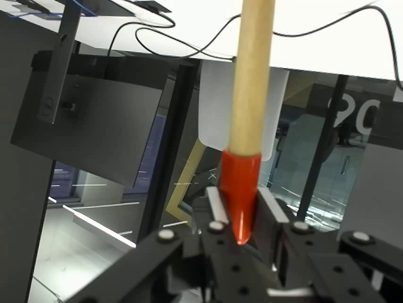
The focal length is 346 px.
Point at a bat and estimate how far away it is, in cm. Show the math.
Pixel: (252, 90)
Edges: (232, 119), (263, 123)
Size in pixels = √((263 − 232)² + (123 − 119)²) = 31 px
Physical size ≈ 1.4 cm
Distance from the camera = focal length × physical size / size in pixels = 346 × 1.4 / 31 = 15.6 cm
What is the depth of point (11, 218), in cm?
201.5
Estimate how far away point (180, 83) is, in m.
2.849
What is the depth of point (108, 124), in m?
1.035
